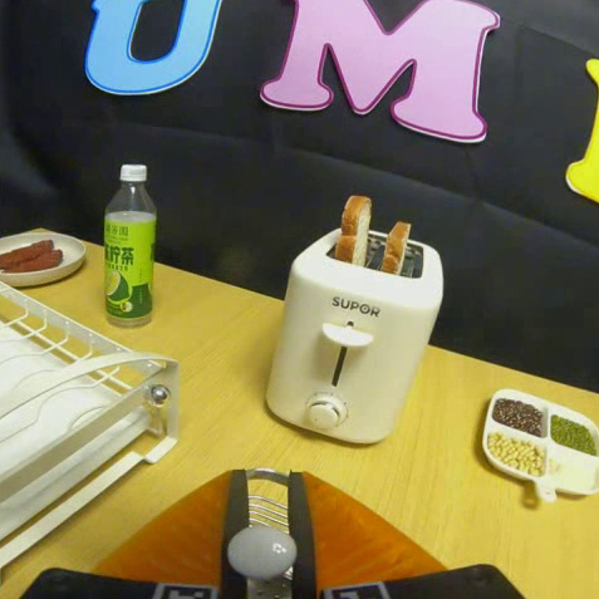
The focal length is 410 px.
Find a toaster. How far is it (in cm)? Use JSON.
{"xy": [359, 312], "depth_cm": 28.9}
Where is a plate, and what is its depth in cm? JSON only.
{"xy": [14, 276], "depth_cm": 48.2}
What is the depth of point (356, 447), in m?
0.34
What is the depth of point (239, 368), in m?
0.43
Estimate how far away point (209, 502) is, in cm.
11.7
